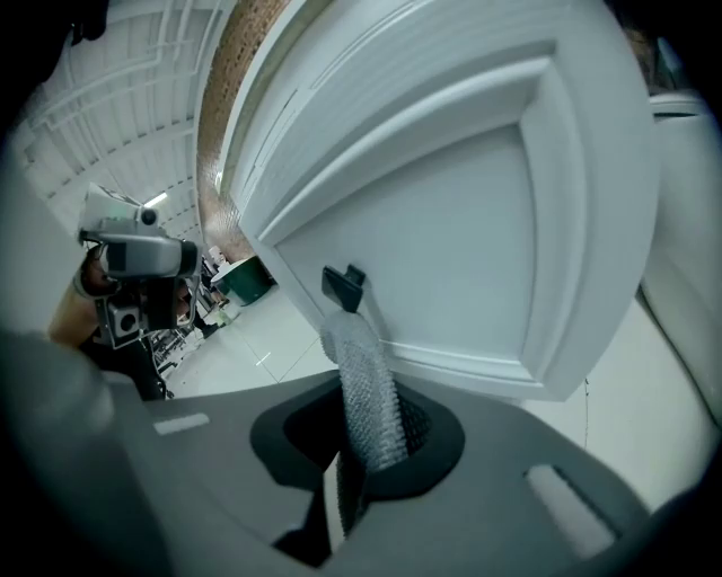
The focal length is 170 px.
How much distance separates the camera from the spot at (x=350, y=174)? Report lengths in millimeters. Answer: ~69 mm
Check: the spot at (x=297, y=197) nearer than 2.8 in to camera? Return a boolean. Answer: false
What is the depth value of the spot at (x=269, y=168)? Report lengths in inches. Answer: ~3.7 in
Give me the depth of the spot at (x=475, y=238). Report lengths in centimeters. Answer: ~6.0 cm
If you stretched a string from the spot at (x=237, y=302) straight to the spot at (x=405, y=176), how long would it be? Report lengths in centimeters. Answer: ~292.3 cm
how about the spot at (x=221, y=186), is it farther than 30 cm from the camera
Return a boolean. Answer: true
